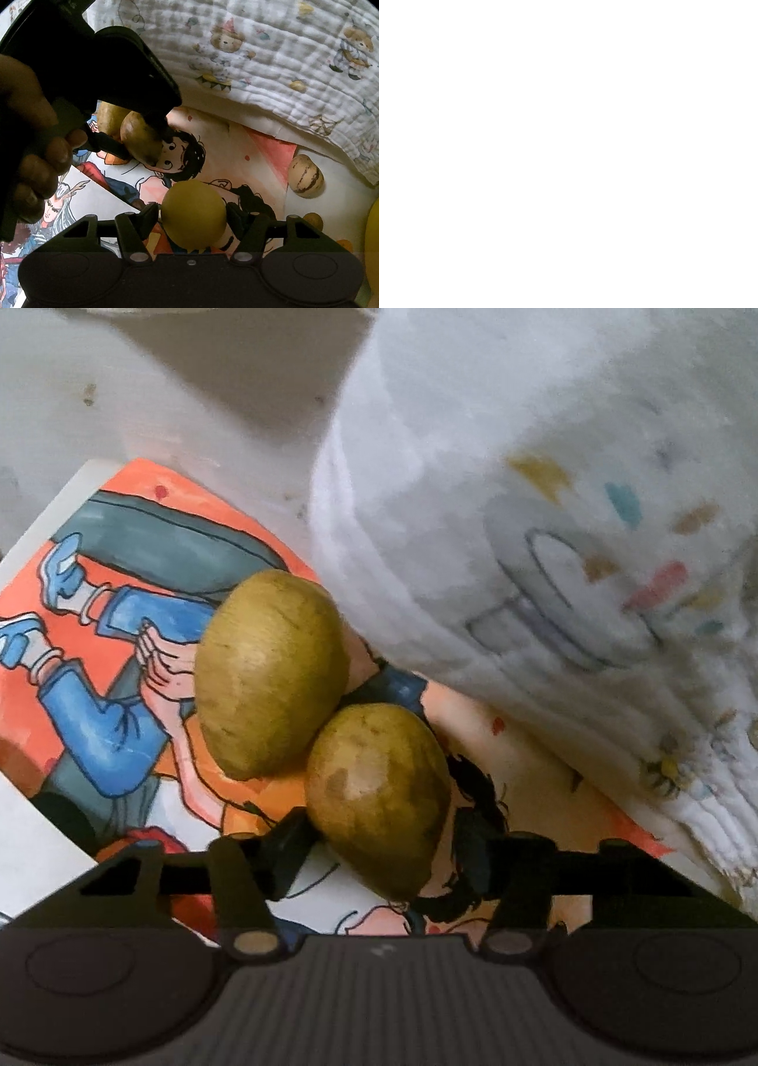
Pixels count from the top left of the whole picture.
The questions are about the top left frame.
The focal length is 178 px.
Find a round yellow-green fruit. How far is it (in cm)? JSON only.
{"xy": [193, 213], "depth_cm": 11.4}
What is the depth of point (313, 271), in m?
0.040
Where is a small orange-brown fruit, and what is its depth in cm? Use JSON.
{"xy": [314, 220], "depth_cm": 15.0}
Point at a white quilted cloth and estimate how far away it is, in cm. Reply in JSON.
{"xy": [272, 59], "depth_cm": 12.8}
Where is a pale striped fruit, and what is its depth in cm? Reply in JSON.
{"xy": [305, 176], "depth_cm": 16.4}
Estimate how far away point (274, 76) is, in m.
0.140
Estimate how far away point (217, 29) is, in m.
0.124
